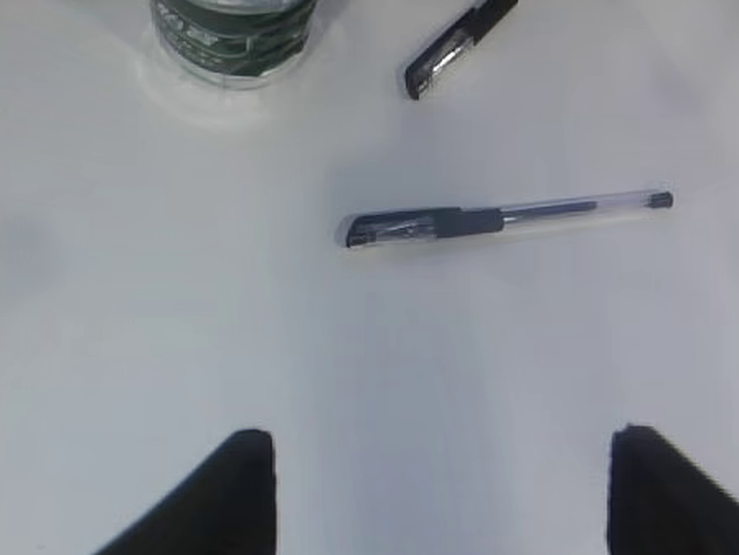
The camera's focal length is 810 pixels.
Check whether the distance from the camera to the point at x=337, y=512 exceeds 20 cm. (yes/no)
yes
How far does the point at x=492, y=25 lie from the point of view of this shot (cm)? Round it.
Looks like 36 cm.
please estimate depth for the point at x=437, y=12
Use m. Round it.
Estimated at 0.36 m.
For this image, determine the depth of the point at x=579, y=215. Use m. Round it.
It's 0.36 m away.
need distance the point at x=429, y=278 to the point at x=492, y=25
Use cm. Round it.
About 12 cm.
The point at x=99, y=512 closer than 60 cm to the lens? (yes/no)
yes
